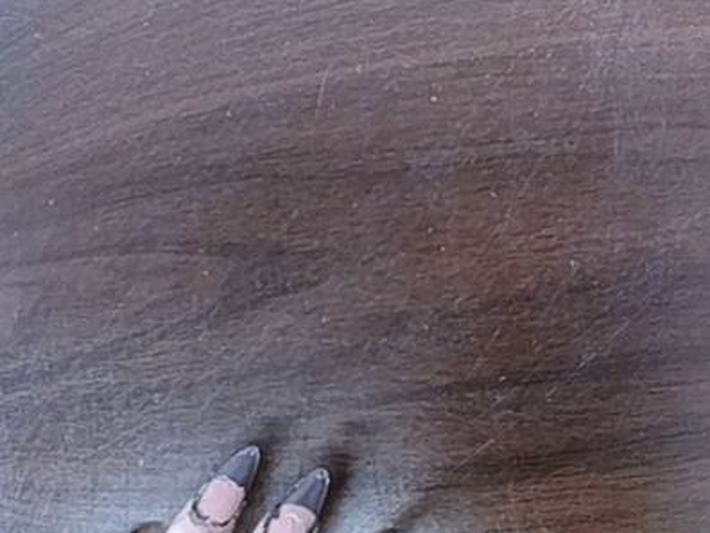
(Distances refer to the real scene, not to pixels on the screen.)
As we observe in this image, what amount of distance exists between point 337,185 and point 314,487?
0.231 feet

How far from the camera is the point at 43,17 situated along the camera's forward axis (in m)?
0.18

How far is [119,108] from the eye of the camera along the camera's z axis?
6.61 inches

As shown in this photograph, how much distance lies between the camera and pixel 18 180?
0.585ft

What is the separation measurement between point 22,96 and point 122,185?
0.06 meters

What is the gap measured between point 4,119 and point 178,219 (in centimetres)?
8.7

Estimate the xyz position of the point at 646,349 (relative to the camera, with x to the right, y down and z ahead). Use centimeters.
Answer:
(6.4, 1.8, 12.3)

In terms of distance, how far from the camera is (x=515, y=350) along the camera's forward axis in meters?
0.13

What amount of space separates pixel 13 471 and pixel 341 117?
0.503 feet

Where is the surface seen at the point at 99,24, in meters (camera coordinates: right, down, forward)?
(-0.082, -0.078, 0.174)

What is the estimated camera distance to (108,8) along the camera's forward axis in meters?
0.17

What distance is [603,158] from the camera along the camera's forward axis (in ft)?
0.42

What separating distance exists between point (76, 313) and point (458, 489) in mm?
118

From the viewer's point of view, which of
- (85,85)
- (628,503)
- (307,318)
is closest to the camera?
(628,503)

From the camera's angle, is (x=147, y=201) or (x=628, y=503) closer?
(x=628, y=503)

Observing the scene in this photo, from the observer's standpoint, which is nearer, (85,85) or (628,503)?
(628,503)

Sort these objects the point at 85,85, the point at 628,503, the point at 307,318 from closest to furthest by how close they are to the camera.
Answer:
1. the point at 628,503
2. the point at 307,318
3. the point at 85,85

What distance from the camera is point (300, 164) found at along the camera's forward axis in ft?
0.49

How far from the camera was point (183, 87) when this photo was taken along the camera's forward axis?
0.16 metres

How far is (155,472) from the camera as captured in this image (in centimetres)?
15.6

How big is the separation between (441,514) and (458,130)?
9.0 centimetres

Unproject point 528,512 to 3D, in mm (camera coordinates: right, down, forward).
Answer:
(40, 56, 128)

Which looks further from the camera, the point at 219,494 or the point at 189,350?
the point at 189,350
